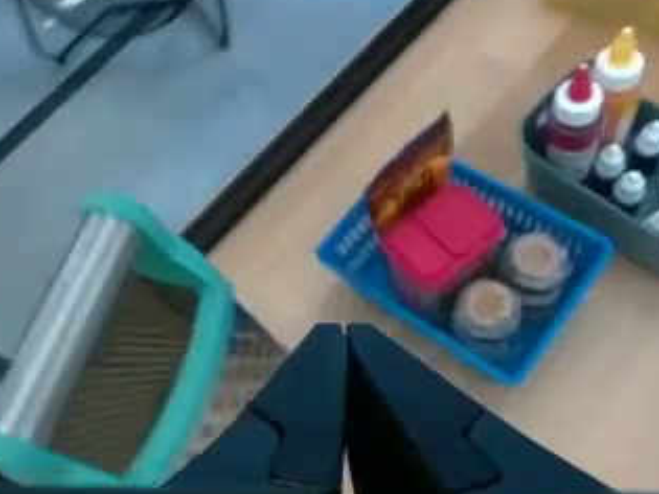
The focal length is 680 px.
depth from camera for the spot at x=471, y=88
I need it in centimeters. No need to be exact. 57 cm
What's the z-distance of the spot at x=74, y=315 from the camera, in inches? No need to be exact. 10 in
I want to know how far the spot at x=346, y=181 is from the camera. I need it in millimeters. 545 mm
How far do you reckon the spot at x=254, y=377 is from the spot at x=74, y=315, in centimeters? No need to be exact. 12 cm
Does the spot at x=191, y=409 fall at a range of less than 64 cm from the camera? yes
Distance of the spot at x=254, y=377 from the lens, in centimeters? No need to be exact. 34 cm
